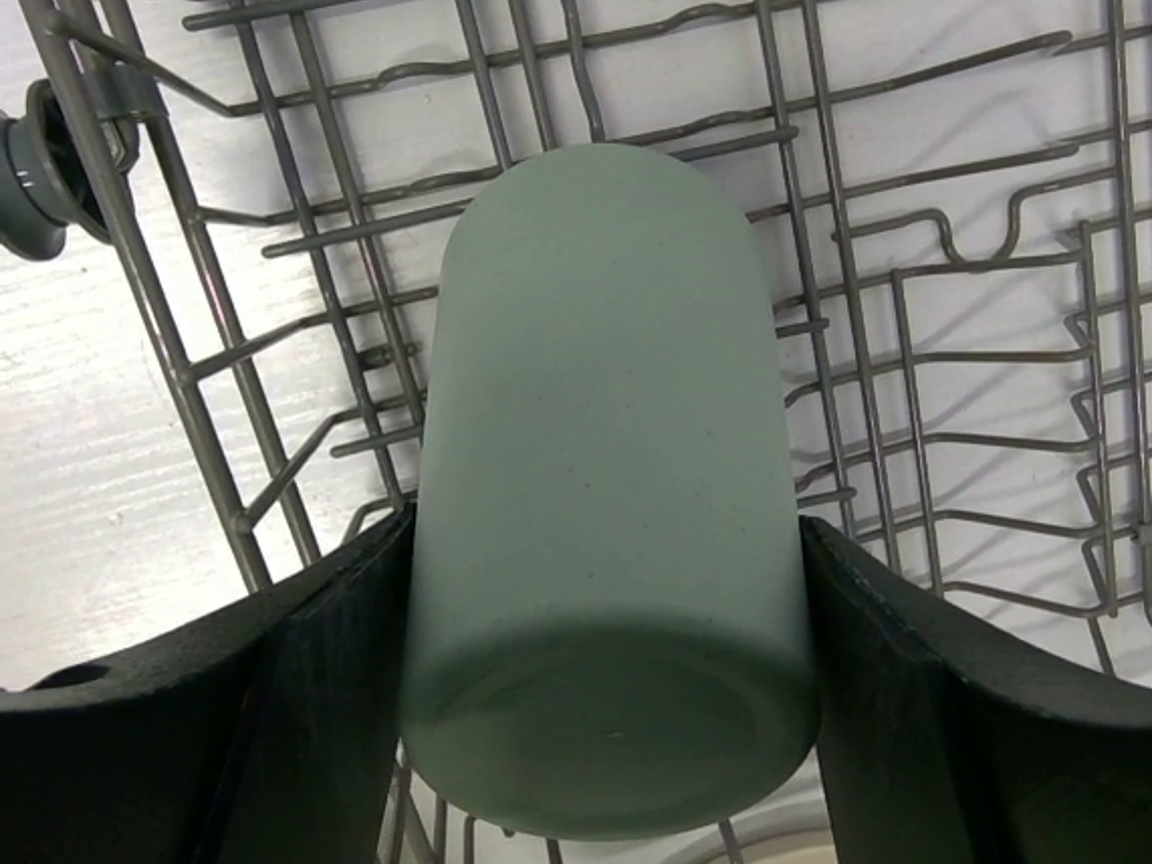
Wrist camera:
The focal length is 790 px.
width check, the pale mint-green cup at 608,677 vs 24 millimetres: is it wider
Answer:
Yes.
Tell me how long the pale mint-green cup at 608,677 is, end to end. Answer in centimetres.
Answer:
12.5 centimetres.
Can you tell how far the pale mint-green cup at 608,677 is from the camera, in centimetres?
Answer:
10.5 centimetres.
